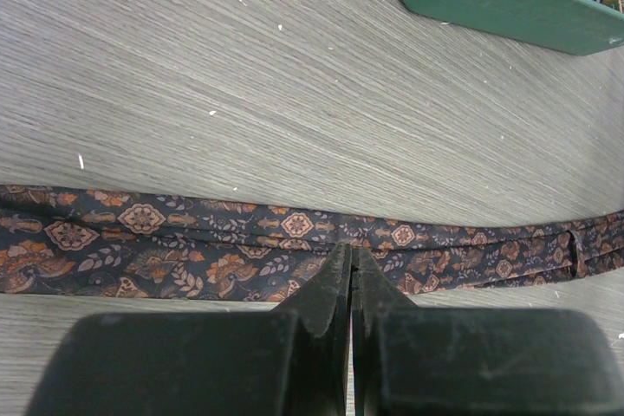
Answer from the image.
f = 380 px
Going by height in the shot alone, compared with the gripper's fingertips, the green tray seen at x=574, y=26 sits higher.
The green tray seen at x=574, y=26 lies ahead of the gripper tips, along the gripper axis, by 24.6 cm.
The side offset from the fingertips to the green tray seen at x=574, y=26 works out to 19.2 cm right.
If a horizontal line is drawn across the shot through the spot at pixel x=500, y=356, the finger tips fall above it.
